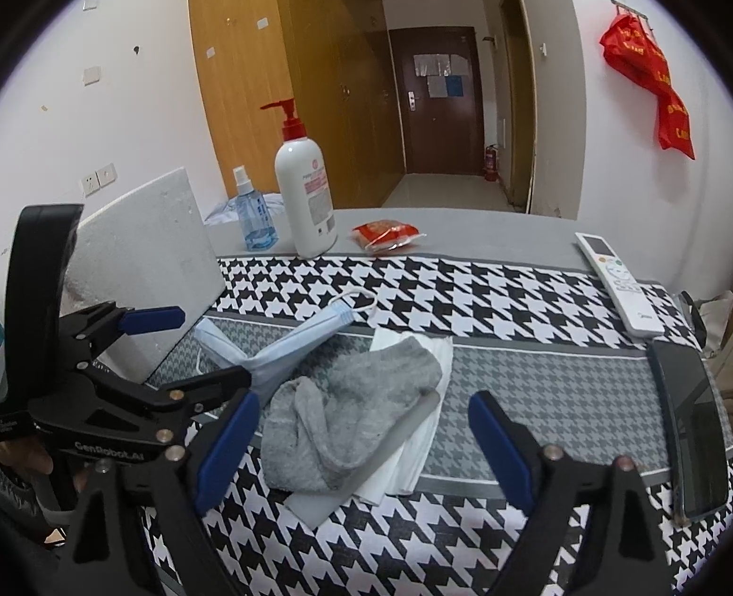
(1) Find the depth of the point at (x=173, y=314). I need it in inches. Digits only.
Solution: 7.6
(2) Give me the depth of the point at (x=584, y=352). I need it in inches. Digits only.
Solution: 7.2
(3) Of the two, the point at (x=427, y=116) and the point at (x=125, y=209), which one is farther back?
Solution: point at (x=427, y=116)
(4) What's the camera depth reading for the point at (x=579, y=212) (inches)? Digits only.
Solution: 37.1
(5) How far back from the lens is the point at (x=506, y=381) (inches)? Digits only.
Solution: 7.0
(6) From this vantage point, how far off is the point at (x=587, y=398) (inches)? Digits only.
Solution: 5.9
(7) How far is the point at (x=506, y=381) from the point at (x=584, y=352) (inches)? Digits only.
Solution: 3.2
